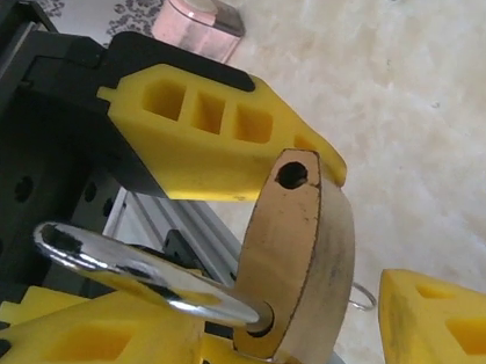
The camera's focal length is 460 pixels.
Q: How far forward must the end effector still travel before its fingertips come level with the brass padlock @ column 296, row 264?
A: ~0.007 m
